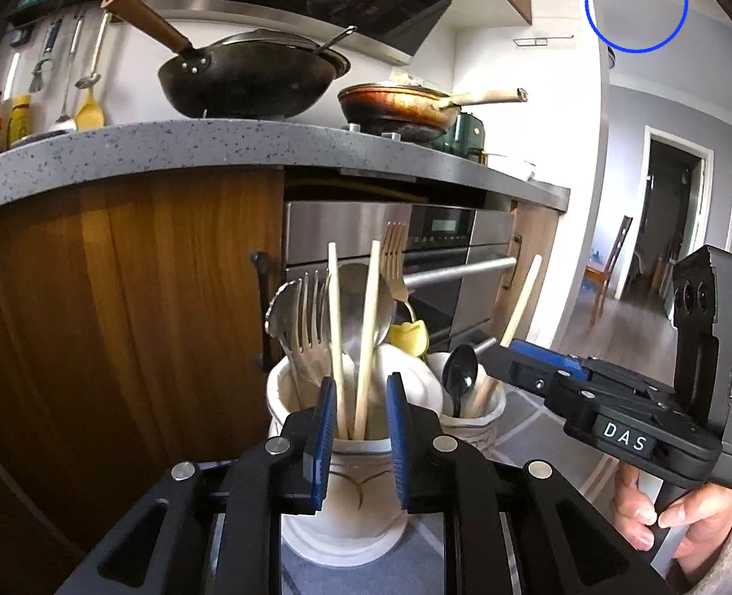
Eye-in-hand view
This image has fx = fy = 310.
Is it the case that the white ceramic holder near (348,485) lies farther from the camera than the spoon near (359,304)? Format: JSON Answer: {"value": false}
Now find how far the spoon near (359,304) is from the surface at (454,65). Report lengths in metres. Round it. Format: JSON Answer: {"value_m": 1.49}
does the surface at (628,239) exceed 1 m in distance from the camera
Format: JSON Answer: {"value": true}
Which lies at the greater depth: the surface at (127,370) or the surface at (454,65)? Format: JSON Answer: {"value": "surface at (454,65)"}
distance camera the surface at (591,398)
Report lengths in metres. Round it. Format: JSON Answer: {"value_m": 0.11}
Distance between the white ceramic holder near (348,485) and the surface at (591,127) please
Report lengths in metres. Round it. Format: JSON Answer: {"value_m": 1.25}
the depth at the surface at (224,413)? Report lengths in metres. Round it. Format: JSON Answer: {"value_m": 0.37}
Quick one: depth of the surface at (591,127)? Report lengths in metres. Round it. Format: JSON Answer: {"value_m": 0.77}
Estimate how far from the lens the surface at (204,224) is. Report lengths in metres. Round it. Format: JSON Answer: {"value_m": 0.28}
